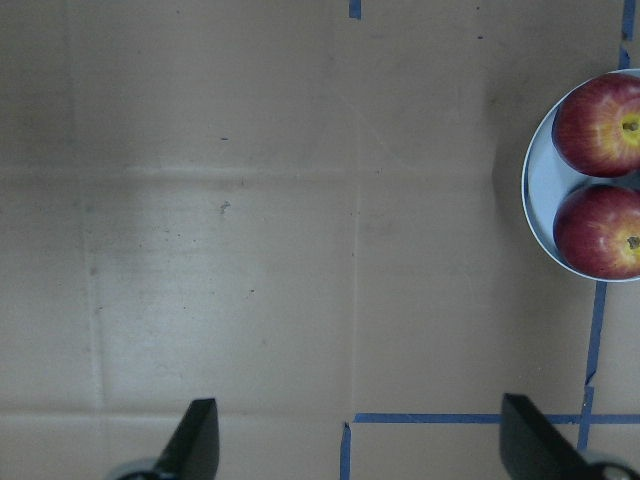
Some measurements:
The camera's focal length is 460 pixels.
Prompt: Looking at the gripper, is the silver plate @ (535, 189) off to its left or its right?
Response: right

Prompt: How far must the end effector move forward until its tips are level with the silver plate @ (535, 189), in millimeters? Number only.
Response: 255

